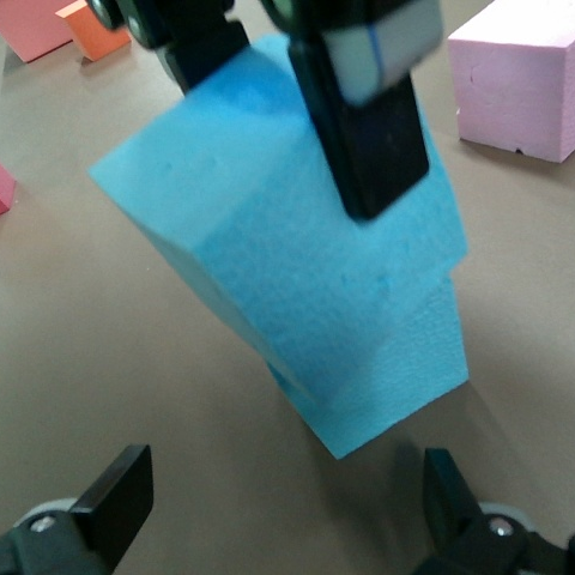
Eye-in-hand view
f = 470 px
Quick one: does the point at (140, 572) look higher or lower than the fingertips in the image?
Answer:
Lower.
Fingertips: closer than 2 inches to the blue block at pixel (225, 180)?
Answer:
No.
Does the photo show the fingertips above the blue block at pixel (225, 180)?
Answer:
No.
